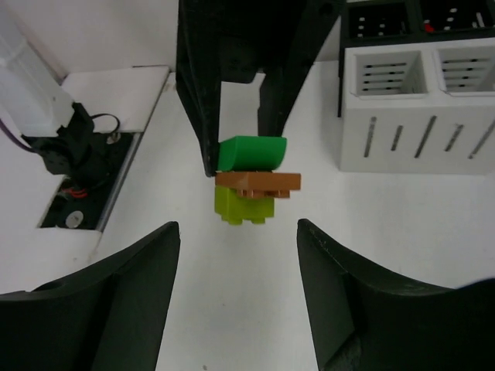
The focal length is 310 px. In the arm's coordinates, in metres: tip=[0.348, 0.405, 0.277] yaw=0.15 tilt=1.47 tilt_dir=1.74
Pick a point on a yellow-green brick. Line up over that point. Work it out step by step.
Yellow-green brick: pixel (236, 209)
Spot straight below the gripper: (278, 322)
Offset right in the picture ≈ -0.006 m
Offset up in the picture ≈ 0.024 m
Picture right, in the arm's axes = (cos(yaw), sin(yaw)) = (cos(0.15), sin(0.15)) = (0.989, 0.149)
Picture up, in the arm's axes = (-sin(yaw), cos(yaw)) = (-0.149, 0.989)
Move = offset right × picture right + offset up × picture up = -0.006 × (0.989, 0.149) + 0.024 × (-0.149, 0.989) = (-0.010, 0.023) m
Goal = tip + move = (0.348, 0.405) + (-0.010, 0.023) = (0.338, 0.428) m
Length of the move = √((-0.010)² + 0.023²) = 0.025 m
Already lined up (within 0.02 m)? 0.025 ≥ 0.02, so no
